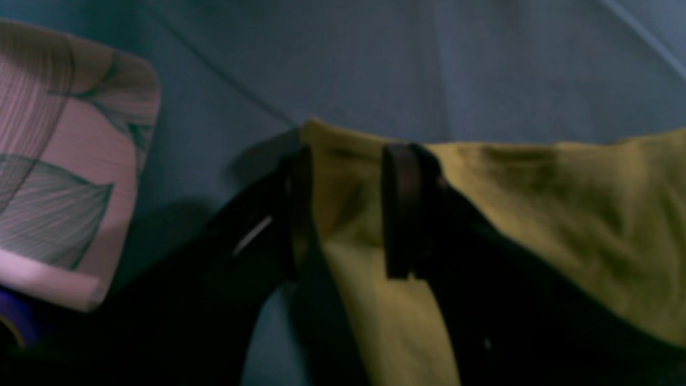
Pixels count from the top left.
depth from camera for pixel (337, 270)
roughly 14.3 centimetres
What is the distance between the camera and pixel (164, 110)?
roughly 14.5 centimetres
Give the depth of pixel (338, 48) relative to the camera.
roughly 15.3 centimetres
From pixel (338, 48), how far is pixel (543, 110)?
roughly 11.1 centimetres
